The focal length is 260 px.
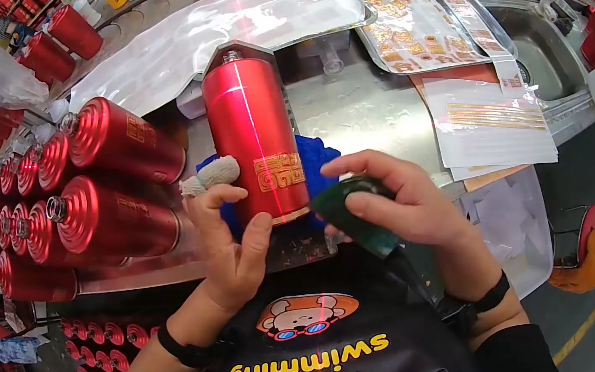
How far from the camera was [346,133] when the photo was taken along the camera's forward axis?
1.154 ft

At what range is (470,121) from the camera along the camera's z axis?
0.326m

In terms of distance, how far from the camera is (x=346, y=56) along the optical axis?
385 millimetres

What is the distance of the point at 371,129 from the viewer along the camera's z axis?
0.349 metres

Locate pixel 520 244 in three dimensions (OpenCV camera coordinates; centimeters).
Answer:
(93.8, 25.8, 76.8)

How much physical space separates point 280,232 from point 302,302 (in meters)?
0.091

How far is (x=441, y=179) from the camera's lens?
1.059ft

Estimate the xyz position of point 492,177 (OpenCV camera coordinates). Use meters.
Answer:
(0.289, -0.010, 0.305)

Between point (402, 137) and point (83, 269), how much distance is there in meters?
0.574

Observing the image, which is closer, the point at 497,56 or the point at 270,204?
the point at 270,204

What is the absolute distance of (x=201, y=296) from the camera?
0.780ft

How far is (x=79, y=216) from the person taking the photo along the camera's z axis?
0.182 m

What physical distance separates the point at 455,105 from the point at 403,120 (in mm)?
99

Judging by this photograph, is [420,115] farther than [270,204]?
Yes

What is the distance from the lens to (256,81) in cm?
24.6

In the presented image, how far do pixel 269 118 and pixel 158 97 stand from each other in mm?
207

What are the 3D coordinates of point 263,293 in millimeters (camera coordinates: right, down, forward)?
(-47, 153, 344)

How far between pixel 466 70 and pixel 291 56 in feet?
0.998

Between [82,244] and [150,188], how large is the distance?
0.187 metres

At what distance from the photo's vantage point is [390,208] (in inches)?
7.71
